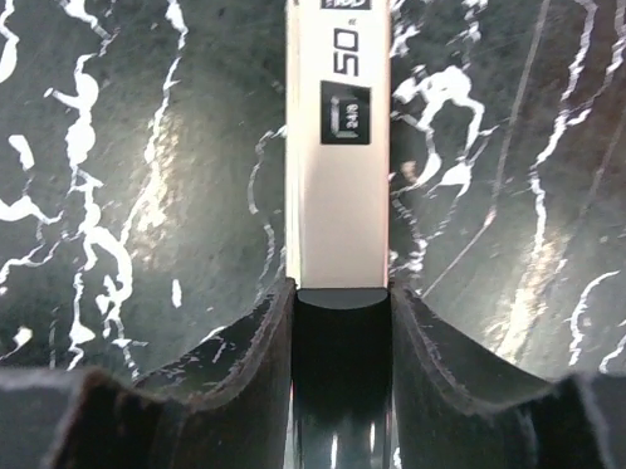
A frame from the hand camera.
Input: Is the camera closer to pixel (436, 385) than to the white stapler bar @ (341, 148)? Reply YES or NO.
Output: YES.
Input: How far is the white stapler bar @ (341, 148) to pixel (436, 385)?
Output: 0.074 metres.
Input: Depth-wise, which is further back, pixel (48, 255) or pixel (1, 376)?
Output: Pixel (48, 255).
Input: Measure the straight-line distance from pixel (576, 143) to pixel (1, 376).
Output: 0.176 metres.
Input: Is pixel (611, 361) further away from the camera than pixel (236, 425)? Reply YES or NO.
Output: YES.
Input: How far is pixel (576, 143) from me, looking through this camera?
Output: 0.164 metres.
